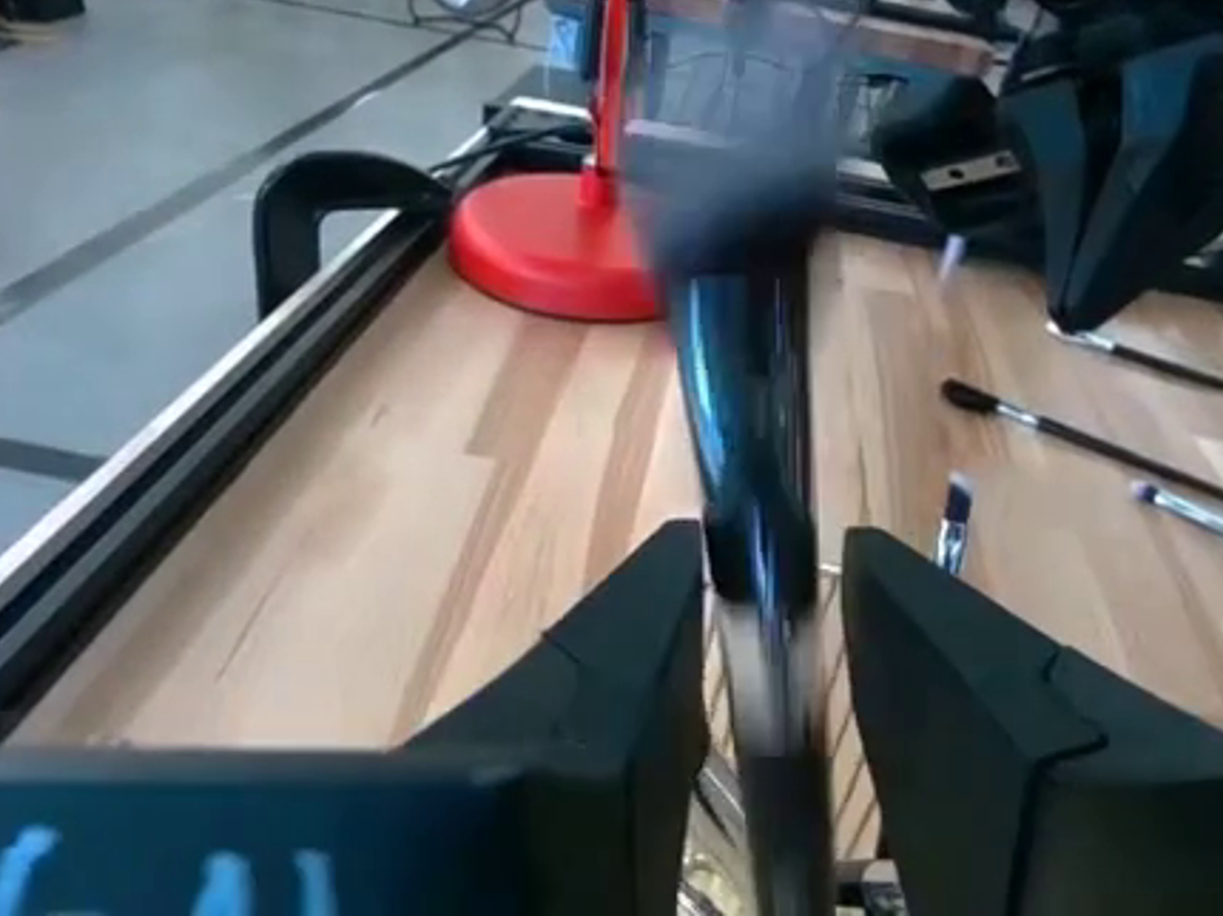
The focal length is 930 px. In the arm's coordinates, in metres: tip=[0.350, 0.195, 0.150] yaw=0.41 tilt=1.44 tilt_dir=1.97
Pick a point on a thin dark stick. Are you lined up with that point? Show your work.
Thin dark stick: pixel (968, 399)
Spot straight below the gripper: below the picture
Offset right in the picture ≈ 0.131 m
Offset up in the picture ≈ 0.320 m
Picture right, in the arm's axes = (cos(yaw), sin(yaw)) = (cos(0.41), sin(0.41)) = (0.917, 0.399)
Picture up, in the arm's axes = (-sin(yaw), cos(yaw)) = (-0.399, 0.917)
Move = offset right × picture right + offset up × picture up = 0.131 × (0.917, 0.399) + 0.320 × (-0.399, 0.917) = (-0.008, 0.346) m
Target = tip + move = (0.350, 0.195) + (-0.008, 0.346) = (0.342, 0.541) m
Distance to move = √((-0.008)² + 0.346²) = 0.346 m
Lined up (within 0.02 m)? 0.346 ≥ 0.02, so no
